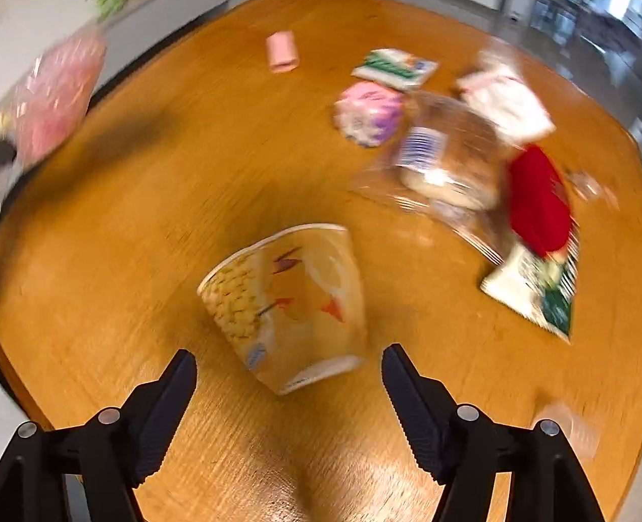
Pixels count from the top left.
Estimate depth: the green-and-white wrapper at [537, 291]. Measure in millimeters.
173 millimeters.
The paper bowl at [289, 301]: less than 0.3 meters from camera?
Yes.
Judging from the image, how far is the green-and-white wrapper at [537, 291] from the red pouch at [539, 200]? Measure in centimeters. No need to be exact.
6 centimeters.
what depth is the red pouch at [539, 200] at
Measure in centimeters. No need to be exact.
15 centimeters.
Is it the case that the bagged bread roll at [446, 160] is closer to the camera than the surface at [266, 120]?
Yes.
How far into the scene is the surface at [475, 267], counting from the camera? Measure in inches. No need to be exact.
7 inches.
